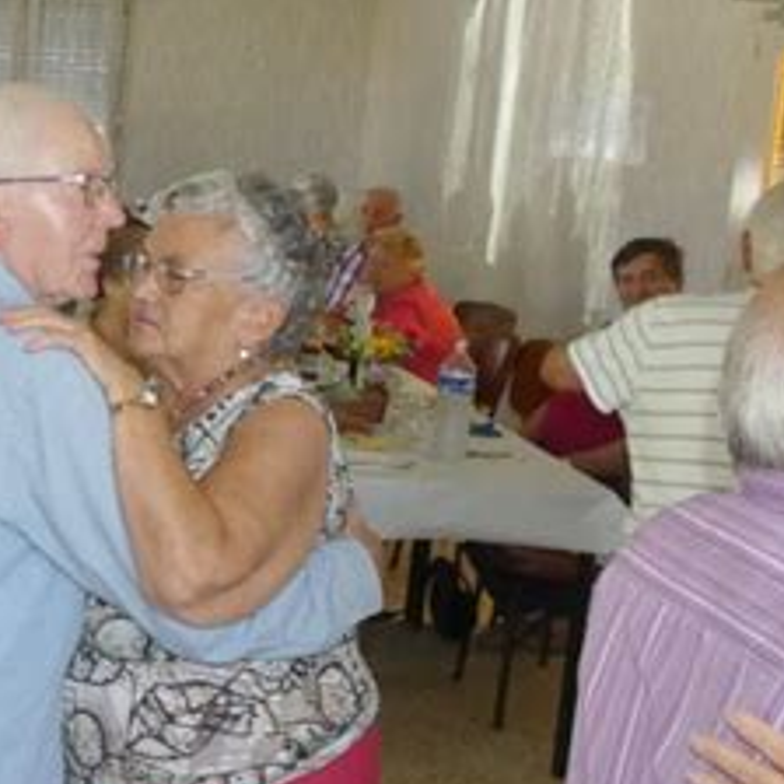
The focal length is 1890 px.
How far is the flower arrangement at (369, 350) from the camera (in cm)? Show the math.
Endpoints: (330, 353), (410, 353)
Physical span ≈ 24.1 cm
Apparent span = 410 - 330 = 80 px
Distance = focal length × physical span / apparent span = 1890 × 24.1 / 80 = 569.4 cm
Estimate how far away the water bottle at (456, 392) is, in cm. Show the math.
Endpoints: (460, 340), (451, 458)
Physical span ≈ 32.7 cm
Apparent span = √((460 - 451)² + (458 - 340)²) = 118 px
Distance = focal length × physical span / apparent span = 1890 × 32.7 / 118 = 523.8 cm
